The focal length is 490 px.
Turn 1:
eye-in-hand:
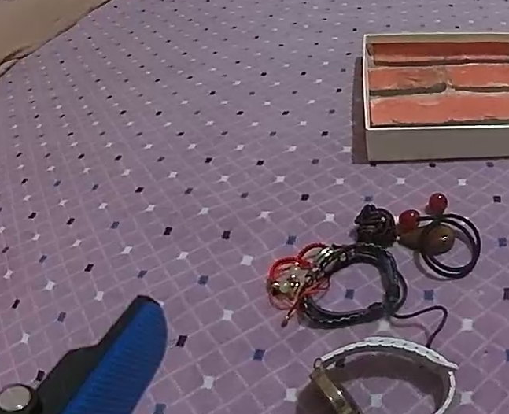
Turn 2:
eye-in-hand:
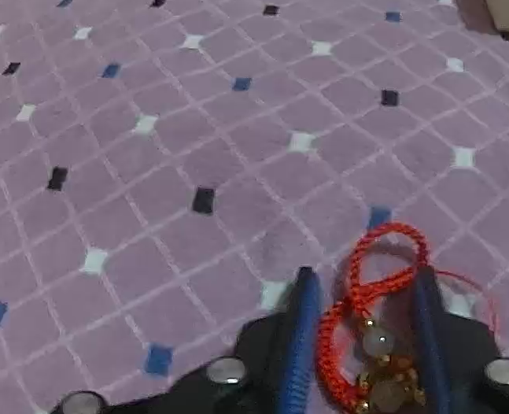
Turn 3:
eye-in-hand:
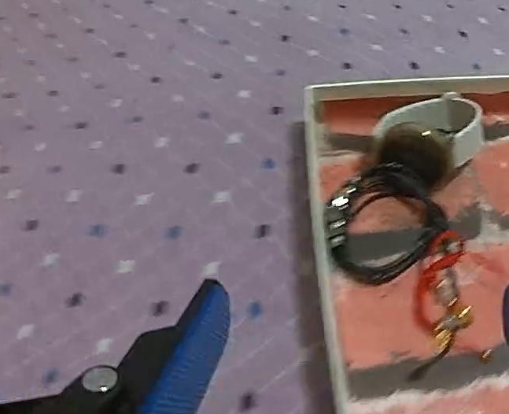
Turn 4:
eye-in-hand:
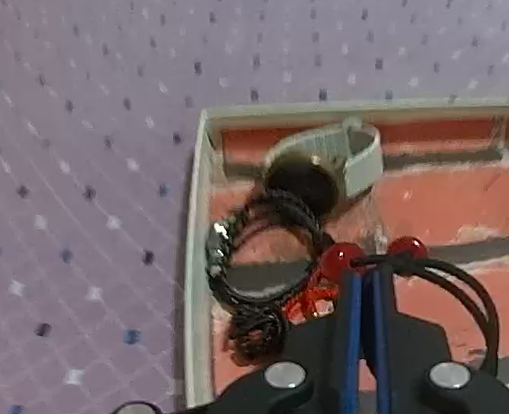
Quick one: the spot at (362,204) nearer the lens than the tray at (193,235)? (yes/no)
No.
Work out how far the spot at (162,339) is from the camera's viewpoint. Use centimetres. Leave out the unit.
23.4
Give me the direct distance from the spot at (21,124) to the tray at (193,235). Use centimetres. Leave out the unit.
23.3
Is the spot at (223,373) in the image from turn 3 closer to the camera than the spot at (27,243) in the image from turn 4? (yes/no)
Yes.
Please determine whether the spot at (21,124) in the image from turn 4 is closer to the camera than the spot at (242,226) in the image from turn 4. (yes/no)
No.
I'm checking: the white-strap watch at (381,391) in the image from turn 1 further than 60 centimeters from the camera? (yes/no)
No.
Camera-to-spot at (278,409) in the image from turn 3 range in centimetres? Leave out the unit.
21.3
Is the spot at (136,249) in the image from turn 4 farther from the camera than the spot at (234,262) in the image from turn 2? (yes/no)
Yes.
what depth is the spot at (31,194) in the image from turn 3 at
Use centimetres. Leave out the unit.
32.8
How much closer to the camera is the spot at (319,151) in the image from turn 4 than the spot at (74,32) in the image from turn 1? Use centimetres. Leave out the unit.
69.1
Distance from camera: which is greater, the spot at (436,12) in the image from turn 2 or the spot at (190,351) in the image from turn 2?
spot at (436,12) in the image from turn 2
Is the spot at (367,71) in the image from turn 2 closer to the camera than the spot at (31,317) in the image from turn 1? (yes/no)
Yes.
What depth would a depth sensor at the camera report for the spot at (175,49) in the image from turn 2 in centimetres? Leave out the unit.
18.9
